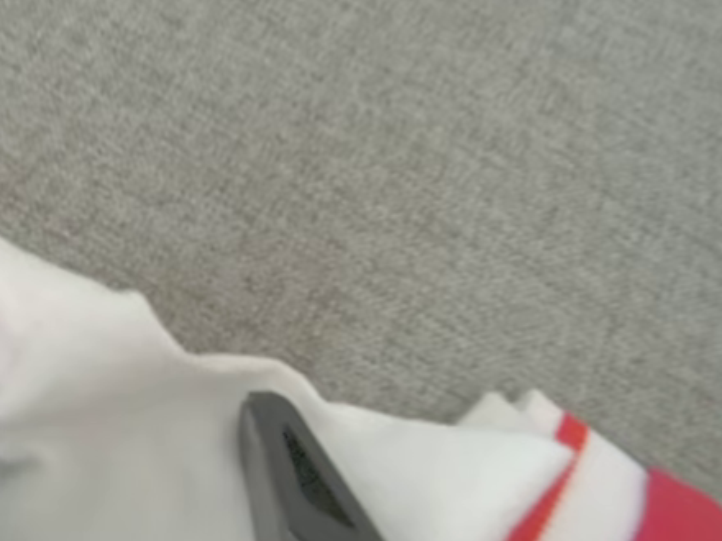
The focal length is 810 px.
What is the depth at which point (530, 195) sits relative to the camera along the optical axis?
12.8 centimetres

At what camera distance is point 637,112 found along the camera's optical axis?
0.140m

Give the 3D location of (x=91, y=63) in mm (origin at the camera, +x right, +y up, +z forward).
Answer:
(-39, 31, 119)

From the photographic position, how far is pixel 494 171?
0.129 metres

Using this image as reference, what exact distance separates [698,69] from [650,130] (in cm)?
1.5

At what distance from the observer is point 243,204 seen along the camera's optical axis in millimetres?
116

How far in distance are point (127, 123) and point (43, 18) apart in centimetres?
2.2

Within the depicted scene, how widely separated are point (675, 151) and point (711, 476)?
0.049 meters

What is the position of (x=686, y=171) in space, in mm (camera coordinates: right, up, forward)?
(46, 14, 138)

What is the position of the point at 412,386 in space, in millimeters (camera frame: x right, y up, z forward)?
(6, -15, 111)

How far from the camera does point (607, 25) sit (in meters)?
0.146

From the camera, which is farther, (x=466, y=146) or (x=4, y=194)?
(x=466, y=146)

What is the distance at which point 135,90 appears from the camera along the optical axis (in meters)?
0.119

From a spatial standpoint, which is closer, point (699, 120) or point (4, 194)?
point (4, 194)

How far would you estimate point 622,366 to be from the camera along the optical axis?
0.121 m

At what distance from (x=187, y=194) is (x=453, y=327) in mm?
41

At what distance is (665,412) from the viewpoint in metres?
0.119

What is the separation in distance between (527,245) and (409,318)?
2.1 cm

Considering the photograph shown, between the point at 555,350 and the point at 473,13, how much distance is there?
0.181 ft

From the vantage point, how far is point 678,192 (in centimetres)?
13.5
